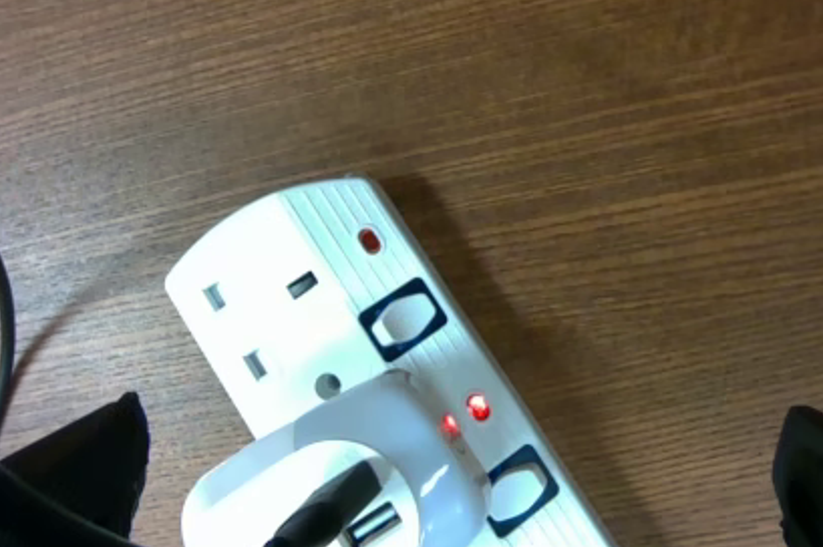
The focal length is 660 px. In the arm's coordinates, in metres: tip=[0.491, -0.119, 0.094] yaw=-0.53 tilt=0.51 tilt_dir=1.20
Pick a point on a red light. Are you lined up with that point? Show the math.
Red light: pixel (479, 409)
Going straight down, the gripper lands at: (490, 346)
Error right in the image: about -0.003 m
Error up in the image: about -0.015 m
Image right, in the arm's axes = (cos(yaw), sin(yaw)) = (cos(-0.53), sin(-0.53)) = (0.863, -0.506)
Image up, in the arm's axes = (-sin(yaw), cos(yaw)) = (0.506, 0.863)
Move = error right * image right + error up * image up = -0.003 * (0.863, -0.506) + (-0.015) * (0.506, 0.863) = (-0.010, -0.011) m
New position = tip + move = (0.491, -0.119) + (-0.010, -0.011) = (0.481, -0.130) m
Distance to move = sqrt((-0.010)^2 + (-0.011)^2) = 0.015 m
Lined up (within 0.02 m)? 0.015 < 0.02, so yes
